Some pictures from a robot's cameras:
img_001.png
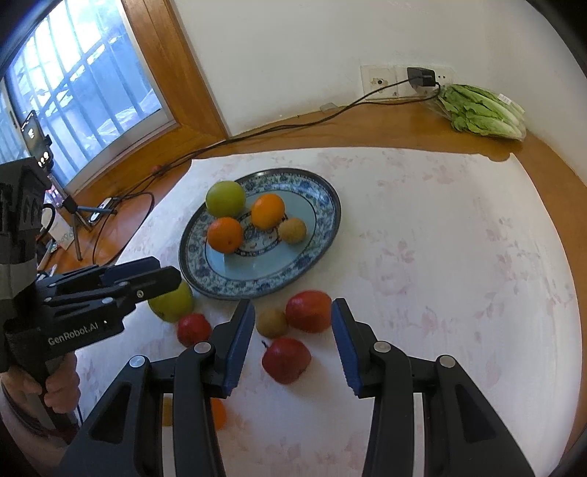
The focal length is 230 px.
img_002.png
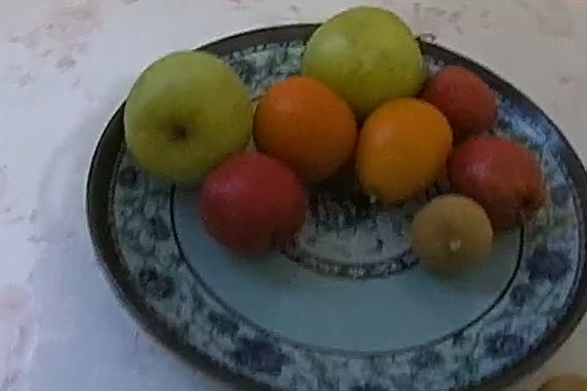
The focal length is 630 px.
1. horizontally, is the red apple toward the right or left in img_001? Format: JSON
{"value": "left"}
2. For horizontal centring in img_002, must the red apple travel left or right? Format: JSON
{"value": "left"}
